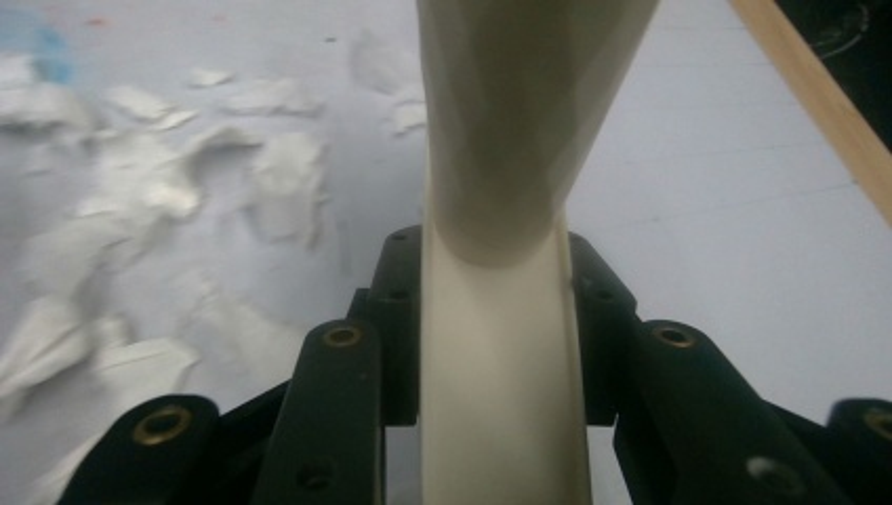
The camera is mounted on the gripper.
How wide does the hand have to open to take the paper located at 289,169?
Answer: 2.2 cm
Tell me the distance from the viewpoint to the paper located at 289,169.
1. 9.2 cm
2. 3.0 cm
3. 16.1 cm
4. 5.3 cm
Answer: 3
